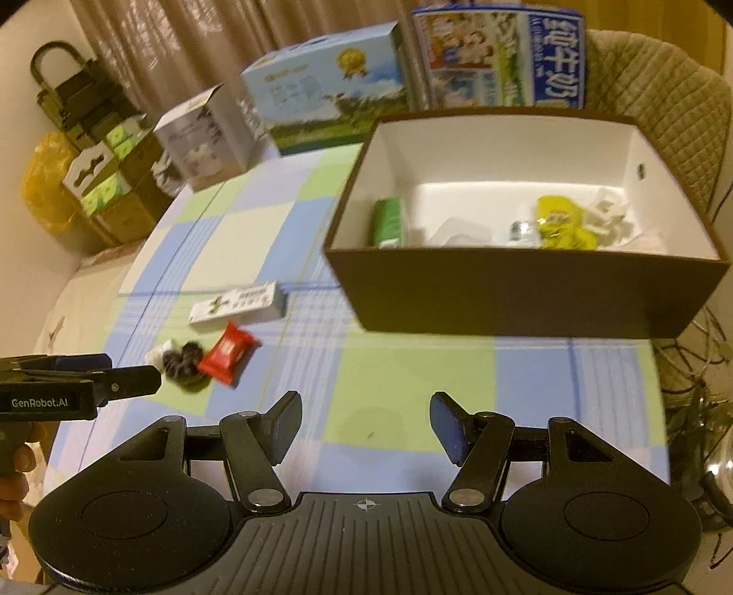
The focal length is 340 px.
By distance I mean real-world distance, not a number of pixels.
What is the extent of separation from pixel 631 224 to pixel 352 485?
0.44 m

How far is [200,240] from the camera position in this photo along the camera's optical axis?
0.54m

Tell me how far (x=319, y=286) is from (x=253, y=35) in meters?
1.41

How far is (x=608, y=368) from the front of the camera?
255 millimetres

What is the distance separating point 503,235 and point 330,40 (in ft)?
1.42

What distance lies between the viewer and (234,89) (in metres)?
1.31

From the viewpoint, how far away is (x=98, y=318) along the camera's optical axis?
1.00 meters

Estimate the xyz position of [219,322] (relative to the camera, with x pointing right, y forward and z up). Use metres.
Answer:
(-0.179, 0.394, -0.006)

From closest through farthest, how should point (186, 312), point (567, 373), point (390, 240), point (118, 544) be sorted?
point (118, 544) < point (567, 373) < point (390, 240) < point (186, 312)

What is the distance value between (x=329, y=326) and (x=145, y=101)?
197.5cm

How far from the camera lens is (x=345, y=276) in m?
0.28

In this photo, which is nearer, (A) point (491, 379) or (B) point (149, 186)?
(A) point (491, 379)

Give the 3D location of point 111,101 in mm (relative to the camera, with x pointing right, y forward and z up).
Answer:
(-1457, 1251, 1234)

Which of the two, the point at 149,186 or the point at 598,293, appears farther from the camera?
the point at 149,186

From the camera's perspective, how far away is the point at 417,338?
1.080ft

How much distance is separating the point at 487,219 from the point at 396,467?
30.3cm

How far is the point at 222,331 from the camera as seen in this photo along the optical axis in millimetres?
405

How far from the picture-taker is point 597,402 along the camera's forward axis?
0.795 feet

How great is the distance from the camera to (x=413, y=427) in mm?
280

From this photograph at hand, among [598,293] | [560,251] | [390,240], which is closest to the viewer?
[560,251]

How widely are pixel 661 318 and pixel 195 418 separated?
0.48 meters

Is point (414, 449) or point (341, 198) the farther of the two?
point (341, 198)

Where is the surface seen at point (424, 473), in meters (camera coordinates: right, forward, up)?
(0.048, 0.255, -0.126)
